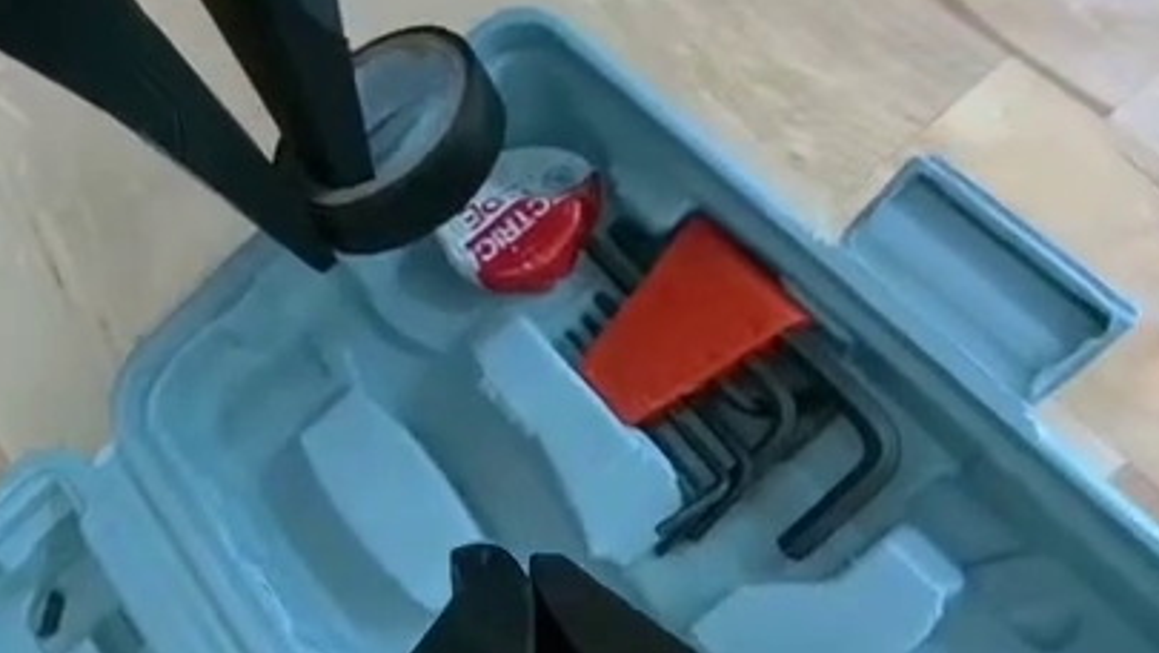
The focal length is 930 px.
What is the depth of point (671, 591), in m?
0.166
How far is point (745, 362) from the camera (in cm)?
16.4
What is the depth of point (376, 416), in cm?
18.9
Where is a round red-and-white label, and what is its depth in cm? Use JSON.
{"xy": [519, 221], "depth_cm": 18.3}
